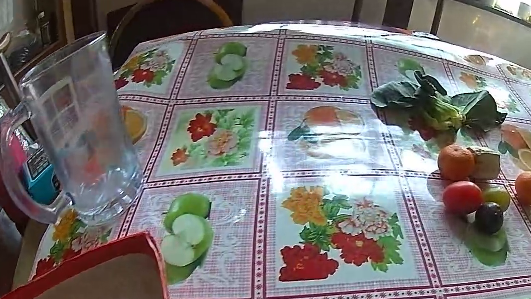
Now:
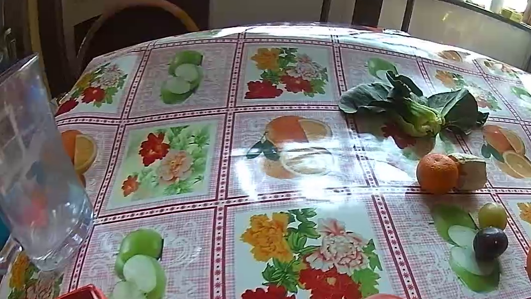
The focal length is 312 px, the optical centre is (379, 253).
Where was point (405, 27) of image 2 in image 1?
[434, 30]
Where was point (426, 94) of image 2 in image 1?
[450, 93]
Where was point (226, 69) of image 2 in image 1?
[268, 61]
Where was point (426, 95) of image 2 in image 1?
[450, 94]
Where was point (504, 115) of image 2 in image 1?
[522, 116]
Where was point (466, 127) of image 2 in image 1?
[485, 125]
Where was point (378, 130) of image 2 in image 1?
[405, 123]
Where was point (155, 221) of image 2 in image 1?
[203, 187]
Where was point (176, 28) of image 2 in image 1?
[212, 19]
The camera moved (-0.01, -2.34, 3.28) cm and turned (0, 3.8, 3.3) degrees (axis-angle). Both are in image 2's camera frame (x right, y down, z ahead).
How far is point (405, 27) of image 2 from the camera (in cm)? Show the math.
Same point in image 1: (434, 30)
Lens distortion: too large to triangulate
Estimated depth: about 113.0 cm
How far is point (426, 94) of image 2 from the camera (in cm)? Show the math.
Same point in image 1: (450, 93)
Lens distortion: too large to triangulate
Estimated depth: about 36.0 cm
